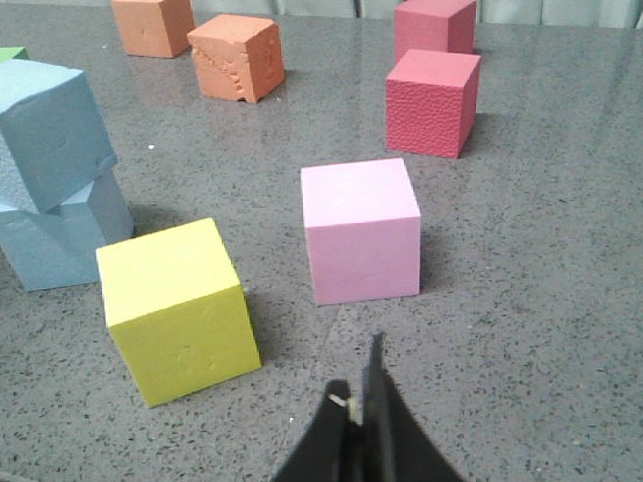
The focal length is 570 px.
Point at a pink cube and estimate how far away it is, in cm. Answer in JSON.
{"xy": [360, 209], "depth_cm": 30.9}
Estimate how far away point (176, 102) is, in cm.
56.2
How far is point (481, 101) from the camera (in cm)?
53.1
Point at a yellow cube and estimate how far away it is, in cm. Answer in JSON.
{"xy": [174, 299], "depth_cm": 26.2}
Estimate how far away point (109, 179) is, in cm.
37.1
